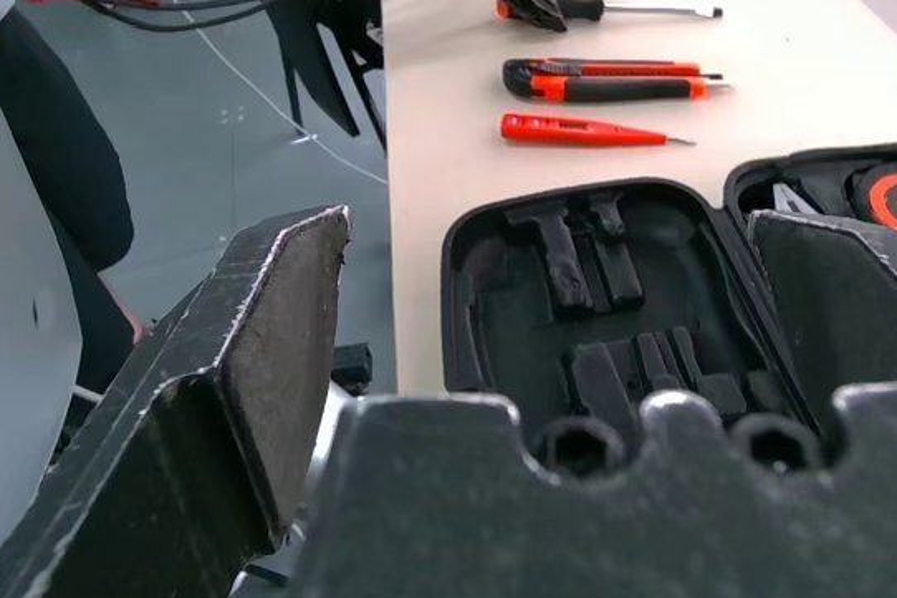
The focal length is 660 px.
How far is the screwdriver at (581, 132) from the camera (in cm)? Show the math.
Actual span ≈ 12.0 cm
Opposite edges: (502, 126), (692, 141)
Apparent span = √((692 - 502)² + (141 - 126)²) = 191 px
Depth = focal length × actual span / apparent span = 660 × 12.0 / 191 = 41.5 cm
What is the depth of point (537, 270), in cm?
34.0
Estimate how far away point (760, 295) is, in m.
0.298
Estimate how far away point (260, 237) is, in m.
0.077
